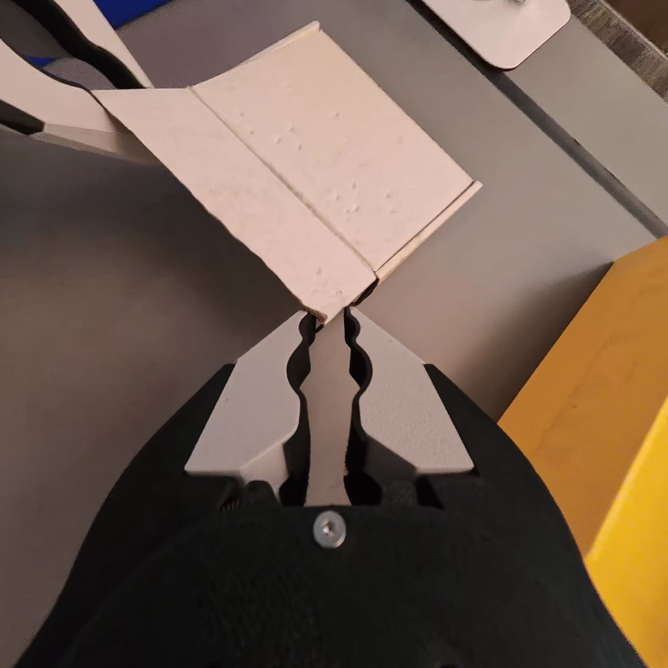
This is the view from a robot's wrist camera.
- Along the viewing direction, how far away is pixel (432, 153)? Measure in centimetres. Round it.
- 18 cm from the camera.
- Along the viewing direction, how far away is pixel (166, 412)? Measure in centimetres. Round it.
- 18 cm from the camera.
- Along the viewing direction, how far away is pixel (24, 76)? Measure in centimetres. Round it.
- 11 cm from the camera.
